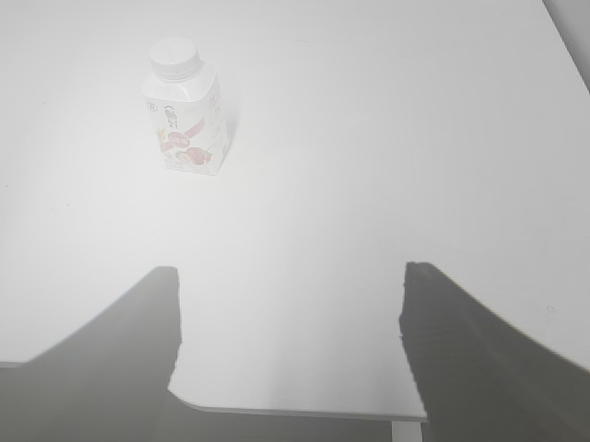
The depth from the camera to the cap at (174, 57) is 36 cm.
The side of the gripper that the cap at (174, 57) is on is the left.
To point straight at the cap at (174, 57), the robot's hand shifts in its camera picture up.
